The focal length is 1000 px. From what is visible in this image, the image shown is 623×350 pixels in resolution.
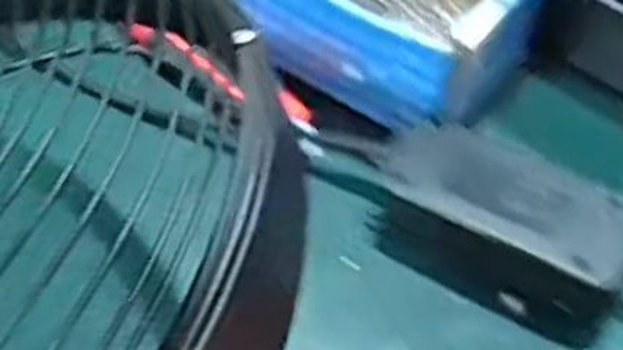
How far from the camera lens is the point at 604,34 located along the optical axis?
1.796 ft

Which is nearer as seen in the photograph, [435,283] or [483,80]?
[435,283]

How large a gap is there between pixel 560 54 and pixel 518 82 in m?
0.027

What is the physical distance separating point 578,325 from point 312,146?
0.158m

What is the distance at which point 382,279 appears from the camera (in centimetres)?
48.4

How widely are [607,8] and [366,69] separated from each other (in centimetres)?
14.0

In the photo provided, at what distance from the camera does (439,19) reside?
1.856 feet

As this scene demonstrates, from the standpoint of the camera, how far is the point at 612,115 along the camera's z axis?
54.8cm

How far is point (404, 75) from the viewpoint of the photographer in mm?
490

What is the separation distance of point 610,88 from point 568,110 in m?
0.026

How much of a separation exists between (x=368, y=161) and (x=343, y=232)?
0.125ft

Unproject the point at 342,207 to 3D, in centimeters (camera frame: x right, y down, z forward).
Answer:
(1.5, 1.6, 50.2)

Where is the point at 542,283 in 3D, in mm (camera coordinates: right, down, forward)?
(104, 49, 456)

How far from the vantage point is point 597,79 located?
22.00 inches

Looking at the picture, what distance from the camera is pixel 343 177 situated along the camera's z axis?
50.6cm

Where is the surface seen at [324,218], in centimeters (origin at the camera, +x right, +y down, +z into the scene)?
(0.6, 2.1, 49.9)

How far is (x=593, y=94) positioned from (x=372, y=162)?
0.140 meters

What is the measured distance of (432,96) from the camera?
1.588ft

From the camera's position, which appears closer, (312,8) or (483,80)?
(312,8)

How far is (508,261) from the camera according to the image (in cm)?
46.3
